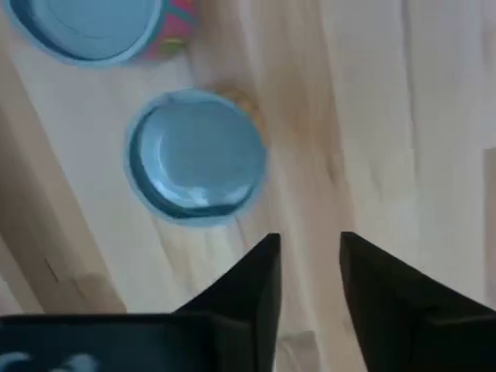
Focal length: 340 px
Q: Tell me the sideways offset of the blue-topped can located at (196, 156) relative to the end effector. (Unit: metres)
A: 0.049 to the left
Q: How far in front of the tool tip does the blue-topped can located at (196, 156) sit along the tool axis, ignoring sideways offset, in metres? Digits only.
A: 0.056
